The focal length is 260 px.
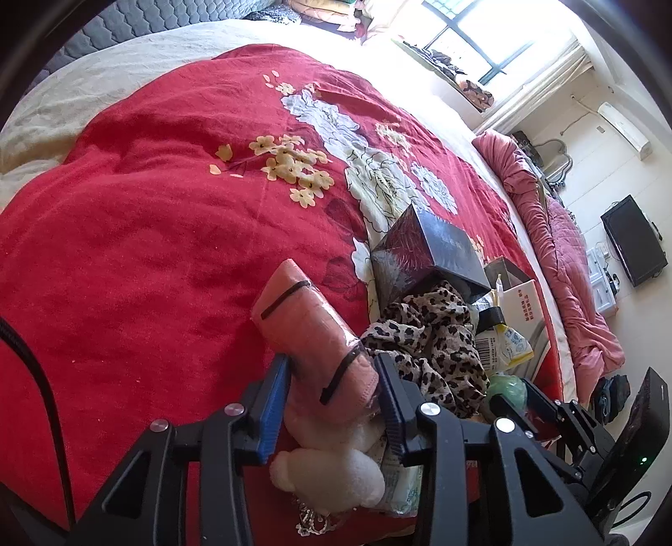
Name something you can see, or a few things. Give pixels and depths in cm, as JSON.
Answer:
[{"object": "white plush toy", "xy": [332, 471], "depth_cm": 9.8}, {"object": "leopard-print cloth", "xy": [429, 340], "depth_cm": 15.1}, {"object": "red floral blanket", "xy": [147, 235], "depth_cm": 12.2}]

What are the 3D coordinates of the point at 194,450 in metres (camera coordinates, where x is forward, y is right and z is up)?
(0.060, -0.043, -0.048)

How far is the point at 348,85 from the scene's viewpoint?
397mm

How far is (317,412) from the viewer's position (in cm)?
11.3

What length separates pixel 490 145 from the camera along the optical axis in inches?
34.83

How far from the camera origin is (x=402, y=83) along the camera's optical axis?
848mm

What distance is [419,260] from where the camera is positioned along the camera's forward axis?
7.11 inches

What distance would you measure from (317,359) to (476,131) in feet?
10.823

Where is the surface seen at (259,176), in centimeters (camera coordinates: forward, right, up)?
(19.9, -6.4, 10.1)

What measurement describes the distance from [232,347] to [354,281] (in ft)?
0.354

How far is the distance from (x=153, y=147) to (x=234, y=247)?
0.126 m

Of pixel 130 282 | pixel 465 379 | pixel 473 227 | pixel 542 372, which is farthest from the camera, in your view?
pixel 473 227

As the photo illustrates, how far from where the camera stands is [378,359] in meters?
0.111

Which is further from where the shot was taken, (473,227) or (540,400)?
(473,227)

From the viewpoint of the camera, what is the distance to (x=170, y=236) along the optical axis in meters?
0.131

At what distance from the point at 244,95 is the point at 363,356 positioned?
0.318 metres

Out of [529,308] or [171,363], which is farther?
[529,308]

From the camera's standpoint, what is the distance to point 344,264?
0.204 meters
